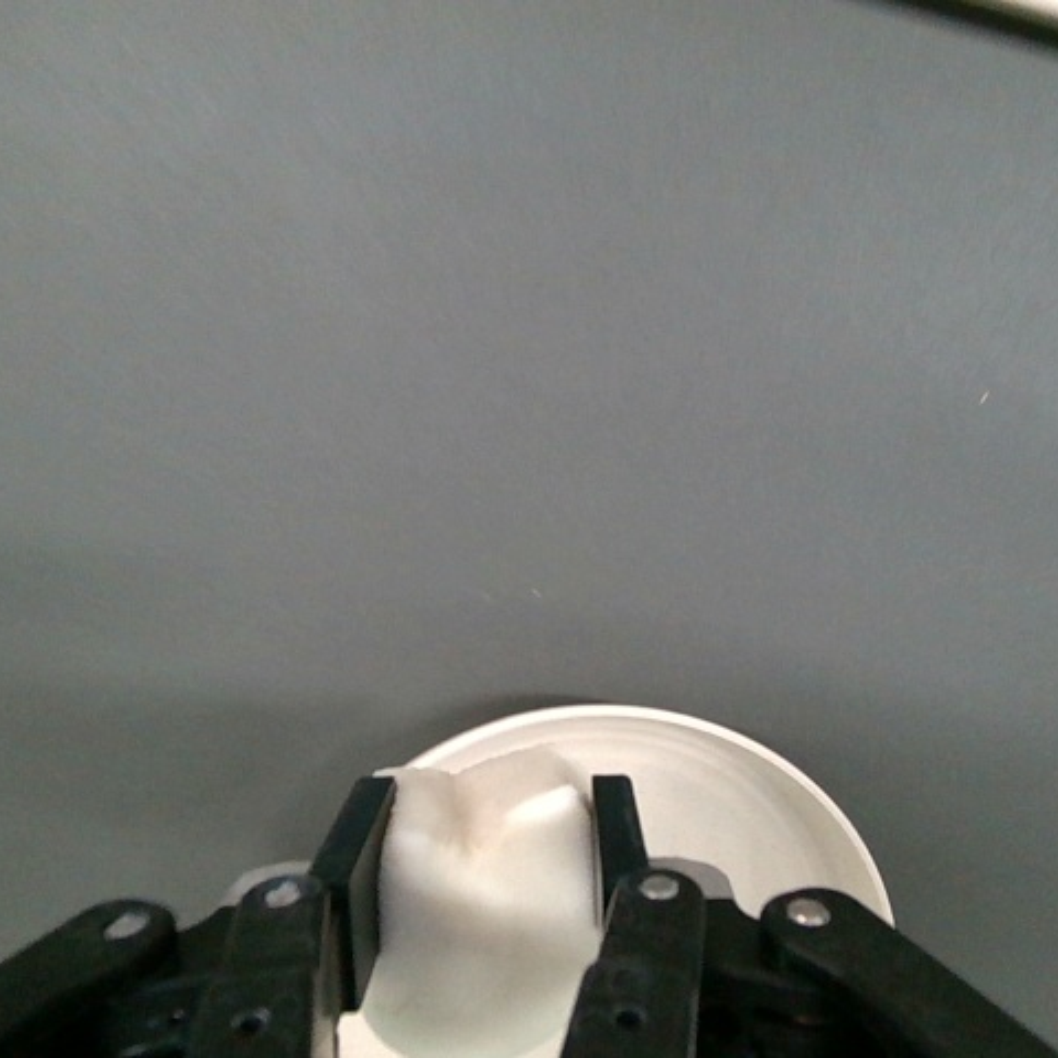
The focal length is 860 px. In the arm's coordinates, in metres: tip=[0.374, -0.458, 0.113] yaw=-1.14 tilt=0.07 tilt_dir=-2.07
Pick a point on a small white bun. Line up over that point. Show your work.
Small white bun: at (481, 880)
Spot straight below the gripper: (495, 861)
Offset right in the picture ≈ -0.002 m
Offset up in the picture ≈ 0.008 m (as if seen from straight overhead; perspective puts the point's pixel below the landing spot)
Picture right, in the arm's axes = (cos(yaw), sin(yaw)) = (cos(-1.14), sin(-1.14)) = (0.418, -0.909)
Picture up, in the arm's axes = (-sin(yaw), cos(yaw)) = (0.909, 0.418)
Move = offset right * picture right + offset up * picture up = -0.002 * (0.418, -0.909) + 0.008 * (0.909, 0.418) = (0.006, 0.005) m
New position = tip + move = (0.374, -0.458) + (0.006, 0.005) = (0.380, -0.453) m
Distance to move = sqrt(0.006^2 + 0.005^2) = 0.008 m
Lined up before moving (within 0.02 m)? 0.008 < 0.02, so yes
